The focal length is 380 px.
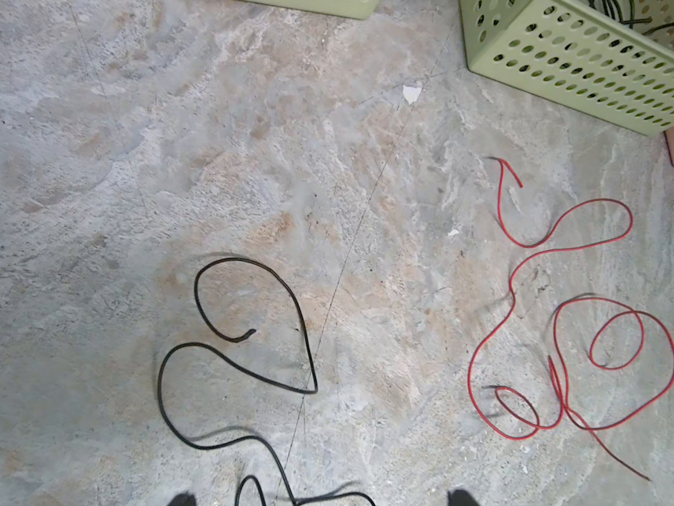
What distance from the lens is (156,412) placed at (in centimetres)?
18.4

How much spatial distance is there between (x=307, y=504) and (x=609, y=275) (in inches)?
13.29

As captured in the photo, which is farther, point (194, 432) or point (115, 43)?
point (115, 43)

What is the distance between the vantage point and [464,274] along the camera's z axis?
0.967 ft

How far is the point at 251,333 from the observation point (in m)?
0.215

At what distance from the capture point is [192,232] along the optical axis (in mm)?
219

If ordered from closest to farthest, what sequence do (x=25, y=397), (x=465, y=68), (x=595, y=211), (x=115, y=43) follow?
(x=25, y=397) → (x=115, y=43) → (x=465, y=68) → (x=595, y=211)

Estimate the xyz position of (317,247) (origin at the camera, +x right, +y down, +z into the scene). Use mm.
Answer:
(-13, -2, 249)

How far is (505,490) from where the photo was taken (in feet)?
0.837

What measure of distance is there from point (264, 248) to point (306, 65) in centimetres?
13.7

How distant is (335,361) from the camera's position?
231 millimetres

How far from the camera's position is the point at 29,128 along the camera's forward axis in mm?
200

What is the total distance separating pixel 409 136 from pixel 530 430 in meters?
0.228

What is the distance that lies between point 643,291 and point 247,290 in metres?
0.387

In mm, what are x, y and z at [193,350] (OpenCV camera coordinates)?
(-79, 50, 200)

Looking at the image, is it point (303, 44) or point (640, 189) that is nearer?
point (303, 44)

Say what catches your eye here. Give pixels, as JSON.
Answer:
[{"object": "red cable", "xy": [511, 287]}, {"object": "black cable", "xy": [233, 441]}]

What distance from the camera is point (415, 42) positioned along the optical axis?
34.4cm
